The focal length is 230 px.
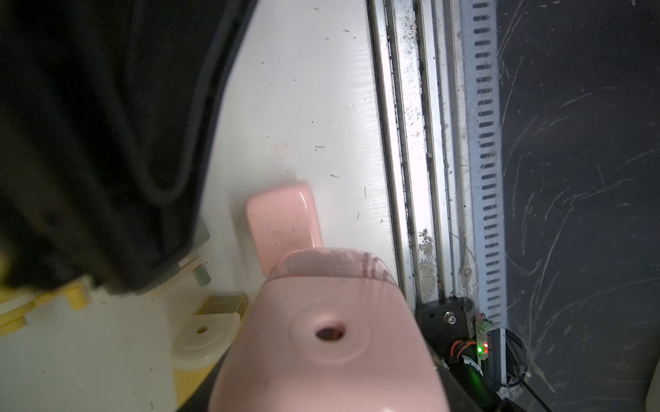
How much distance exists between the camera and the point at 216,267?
25.0 cm

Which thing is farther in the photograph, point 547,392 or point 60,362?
point 547,392

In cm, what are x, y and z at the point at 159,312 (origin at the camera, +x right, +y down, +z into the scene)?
(-18.6, 11.0, 25.1)

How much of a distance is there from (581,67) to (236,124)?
1.240ft

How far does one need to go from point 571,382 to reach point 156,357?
0.538m

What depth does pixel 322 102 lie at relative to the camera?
0.237 meters

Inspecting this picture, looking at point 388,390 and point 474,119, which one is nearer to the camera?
point 388,390

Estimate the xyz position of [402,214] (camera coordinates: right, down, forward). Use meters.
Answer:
(0.083, 0.009, 0.264)

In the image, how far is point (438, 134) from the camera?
0.252 m

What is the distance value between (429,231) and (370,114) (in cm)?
14.2

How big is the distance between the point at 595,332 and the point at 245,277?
0.464 metres

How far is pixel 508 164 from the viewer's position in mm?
263

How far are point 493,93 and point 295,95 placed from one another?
213 millimetres

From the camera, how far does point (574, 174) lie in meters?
0.272

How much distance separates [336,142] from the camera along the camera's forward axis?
0.244 meters

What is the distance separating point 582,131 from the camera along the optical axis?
0.868ft

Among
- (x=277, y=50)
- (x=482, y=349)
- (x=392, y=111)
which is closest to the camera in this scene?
(x=277, y=50)

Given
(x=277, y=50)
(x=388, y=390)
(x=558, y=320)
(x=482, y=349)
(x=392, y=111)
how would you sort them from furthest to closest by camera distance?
(x=558, y=320) → (x=482, y=349) → (x=392, y=111) → (x=277, y=50) → (x=388, y=390)

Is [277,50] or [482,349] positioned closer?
[277,50]

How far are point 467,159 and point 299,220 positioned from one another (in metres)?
0.205

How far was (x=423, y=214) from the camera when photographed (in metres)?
0.266

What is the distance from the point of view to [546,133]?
26.1 cm

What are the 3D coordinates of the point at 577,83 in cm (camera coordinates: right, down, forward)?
(27.7, -12.7, 25.6)
